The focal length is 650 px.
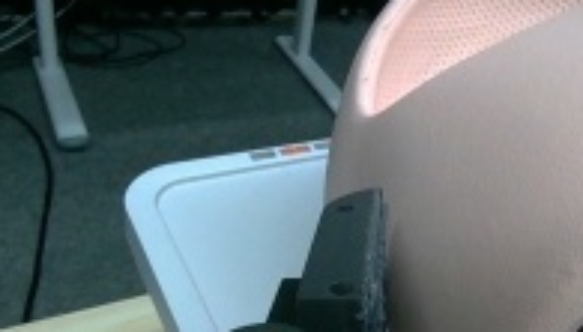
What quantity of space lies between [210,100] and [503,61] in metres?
1.869

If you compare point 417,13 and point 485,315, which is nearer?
point 485,315

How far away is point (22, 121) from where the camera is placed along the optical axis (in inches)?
69.01

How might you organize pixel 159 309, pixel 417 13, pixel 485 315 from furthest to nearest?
1. pixel 159 309
2. pixel 417 13
3. pixel 485 315

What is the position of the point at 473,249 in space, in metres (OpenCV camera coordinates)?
(0.024, 0.011, 0.081)

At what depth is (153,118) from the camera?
1833 millimetres

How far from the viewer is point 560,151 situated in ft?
0.261

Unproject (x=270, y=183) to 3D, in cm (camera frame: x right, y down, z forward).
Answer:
(-0.6, 0.7, 23.7)

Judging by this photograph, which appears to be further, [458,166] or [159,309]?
[159,309]

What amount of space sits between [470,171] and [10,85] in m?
1.950

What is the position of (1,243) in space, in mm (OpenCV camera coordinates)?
(-567, 158, 1409)

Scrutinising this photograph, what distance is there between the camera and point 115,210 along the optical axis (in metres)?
1.521

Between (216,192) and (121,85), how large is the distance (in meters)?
1.778

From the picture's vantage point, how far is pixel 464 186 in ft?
0.293

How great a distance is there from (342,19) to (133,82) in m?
0.909

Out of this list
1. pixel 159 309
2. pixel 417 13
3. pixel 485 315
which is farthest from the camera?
pixel 159 309

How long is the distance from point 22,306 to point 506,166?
133.2 centimetres

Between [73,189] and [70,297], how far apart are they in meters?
0.321

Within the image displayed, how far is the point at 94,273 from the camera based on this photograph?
1364 mm

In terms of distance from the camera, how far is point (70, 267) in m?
1.373

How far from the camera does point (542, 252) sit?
0.237ft

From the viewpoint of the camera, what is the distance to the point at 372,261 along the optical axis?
0.278 ft

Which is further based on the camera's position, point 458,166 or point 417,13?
point 417,13
